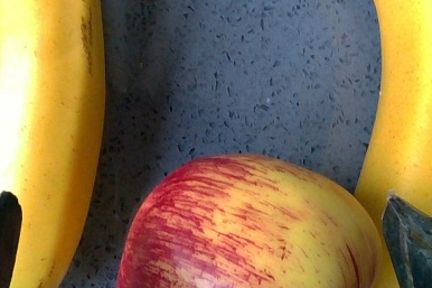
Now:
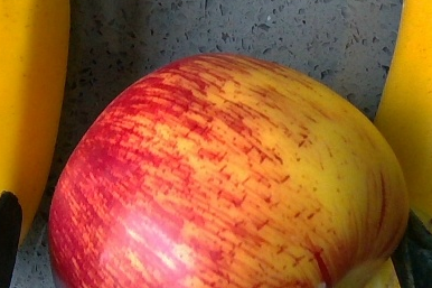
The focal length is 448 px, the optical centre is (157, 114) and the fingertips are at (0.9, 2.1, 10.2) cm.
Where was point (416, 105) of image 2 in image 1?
[386, 182]
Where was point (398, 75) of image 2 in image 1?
[374, 155]
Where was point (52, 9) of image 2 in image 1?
[95, 97]
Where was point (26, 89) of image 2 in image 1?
[74, 161]
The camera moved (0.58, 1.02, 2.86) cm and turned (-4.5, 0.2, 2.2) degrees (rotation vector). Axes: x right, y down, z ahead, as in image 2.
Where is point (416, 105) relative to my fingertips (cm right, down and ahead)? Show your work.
Match in image 1: (386, 182)
Lens distortion: small
Corrected for the turn = (386, 182) rotated by (4.5, -0.2, -2.2) degrees = (384, 138)
Disparity in y = 138 - 105 = 33 px
Pixels from centre = 138 - 114 = 24 px
Depth = (focal length × move down - pixels from centre × move ahead) / disparity = (448 × 1.02 - 24 × 2.86) / 33 = (456.96 - 68.64) / 33 = 388.32 / 33 = 11.8 cm
Right of the camera = (x - centre x) × depth / focal length = (416 - 157) × 11.8 / 448 = 6.8 cm
Down from the camera = (y - centre y) × depth / focal length = (105 - 114) × 11.8 / 448 = -0.2 cm
From the fingertips = (right, down, depth) - fingertips = (6.8, -0.2, 11.8) - (0.9, 2.1, 10.2) = (5.9, -2.3, 1.6) cm
Between the fingers? no
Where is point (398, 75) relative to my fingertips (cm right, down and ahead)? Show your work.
Match in image 1: (374, 155)
Lens distortion: small
Corrected for the turn = (374, 155) rotated by (4.5, -0.2, -2.2) degrees = (372, 111)
Disparity in y = 111 - 75 = 36 px
Pixels from centre = 111 - 114 = -3 px
Depth = (focal length × move down - pixels from centre × move ahead) / disparity = (448 × 1.02 - (-3) × 2.86) / 36 = (456.96 - (-8.58)) / 36 = 465.54 / 36 = 12.9 cm
Right of the camera = (x - centre x) × depth / focal length = (398 - 157) × 12.9 / 448 = 6.9 cm
Down from the camera = (y - centre y) × depth / focal length = (75 - 114) × 12.9 / 448 = -1.1 cm
From the fingertips = (right, down, depth) - fingertips = (6.9, -1.1, 12.9) - (0.9, 2.1, 10.2) = (6.0, -3.2, 2.7) cm
Between the fingers? no
